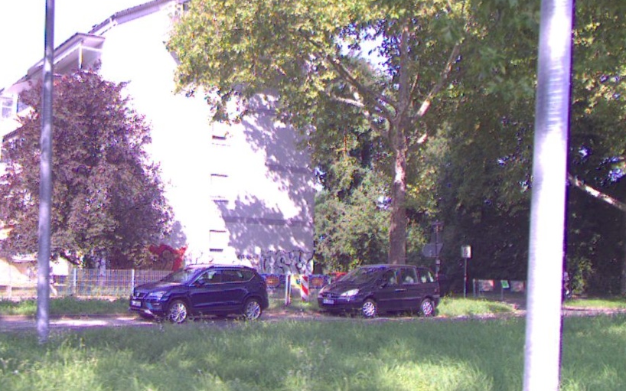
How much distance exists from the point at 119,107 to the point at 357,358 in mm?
22849

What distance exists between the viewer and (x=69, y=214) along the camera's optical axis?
27088 millimetres

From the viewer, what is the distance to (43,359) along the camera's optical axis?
286 inches

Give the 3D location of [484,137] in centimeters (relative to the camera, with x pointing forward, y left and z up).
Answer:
(4477, -920, 300)

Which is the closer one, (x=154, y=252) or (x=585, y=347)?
(x=585, y=347)

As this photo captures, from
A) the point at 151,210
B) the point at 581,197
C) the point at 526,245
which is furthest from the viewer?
the point at 581,197

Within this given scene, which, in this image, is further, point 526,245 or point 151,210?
point 526,245

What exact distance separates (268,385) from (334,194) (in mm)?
55377

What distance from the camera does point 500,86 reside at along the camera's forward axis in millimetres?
8003

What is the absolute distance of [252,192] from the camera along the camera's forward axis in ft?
131

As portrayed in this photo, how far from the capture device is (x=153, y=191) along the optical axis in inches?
1424

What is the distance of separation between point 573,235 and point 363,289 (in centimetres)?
3047

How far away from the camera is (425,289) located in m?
27.7

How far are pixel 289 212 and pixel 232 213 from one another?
12.0 feet

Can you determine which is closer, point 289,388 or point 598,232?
point 289,388

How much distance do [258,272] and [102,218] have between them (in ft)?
26.4

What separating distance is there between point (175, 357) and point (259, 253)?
31.8 m

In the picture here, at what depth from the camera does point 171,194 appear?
36.8 meters

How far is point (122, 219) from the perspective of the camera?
3012cm

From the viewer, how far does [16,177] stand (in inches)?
1077

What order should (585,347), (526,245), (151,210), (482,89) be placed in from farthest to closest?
1. (526,245)
2. (151,210)
3. (585,347)
4. (482,89)

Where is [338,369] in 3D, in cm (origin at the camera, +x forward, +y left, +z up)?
(769, -25, -169)

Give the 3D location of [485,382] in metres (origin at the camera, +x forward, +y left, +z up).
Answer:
(7.21, -1.55, -1.65)
